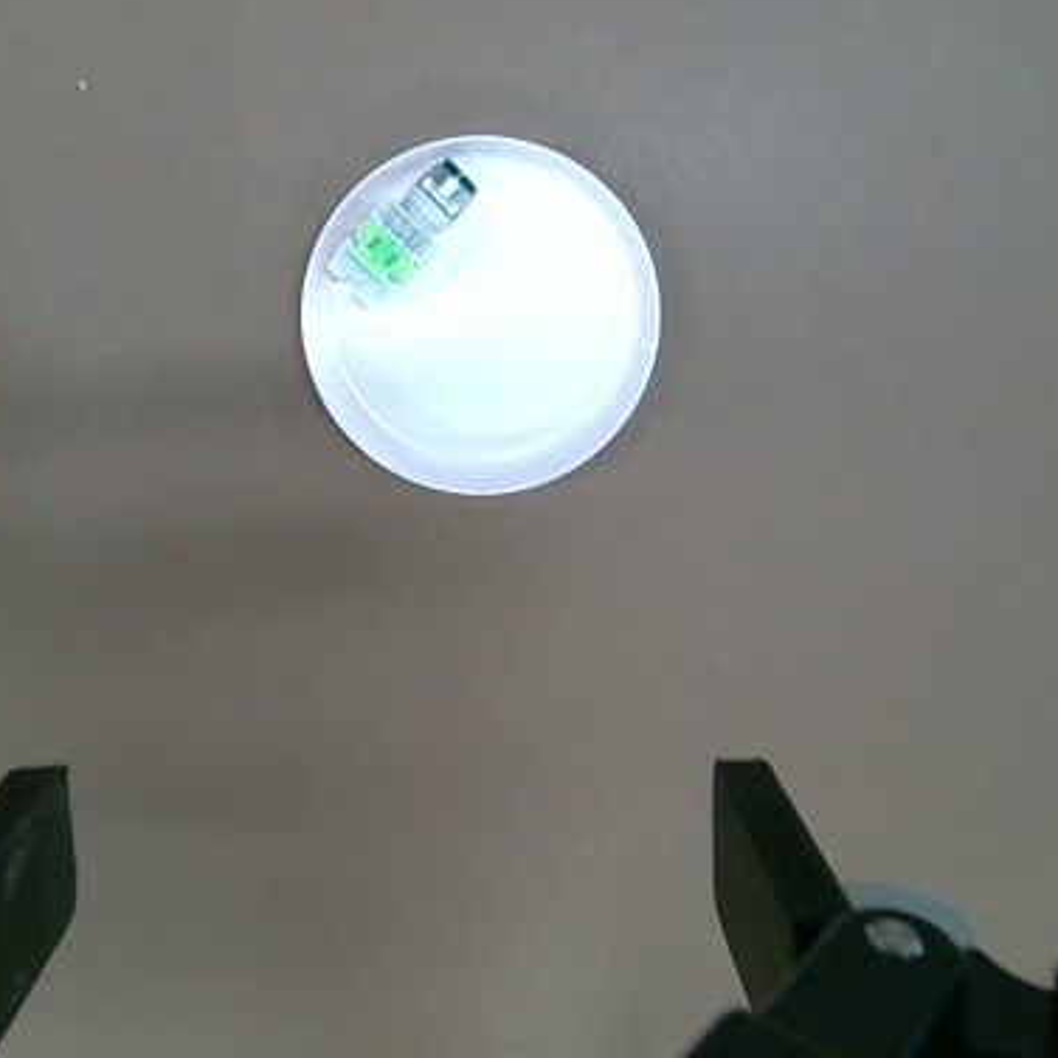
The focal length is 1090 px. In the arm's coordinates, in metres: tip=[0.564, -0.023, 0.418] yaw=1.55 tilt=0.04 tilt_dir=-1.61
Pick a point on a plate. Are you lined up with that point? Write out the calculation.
Plate: at (479, 384)
Spot straight below the gripper: (472, 408)
Gap right in the picture: about 0.005 m
Gap up in the picture: about 0.013 m
Picture right, in the arm's axes = (cos(yaw), sin(yaw)) = (cos(1.55), sin(1.55)) = (0.021, 1.000)
Picture up, in the arm's axes = (-sin(yaw), cos(yaw)) = (-1.000, 0.021)
Move = gap right * picture right + gap up * picture up = 0.005 * (0.021, 1.000) + 0.013 * (-1.000, 0.021) = (-0.013, 0.005) m
New position = tip + move = (0.564, -0.023) + (-0.013, 0.005) = (0.551, -0.018) m
Length of the move = sqrt((-0.013)^2 + 0.005^2) = 0.014 m
Lined up (within 0.02 m)? 0.014 < 0.02, so yes
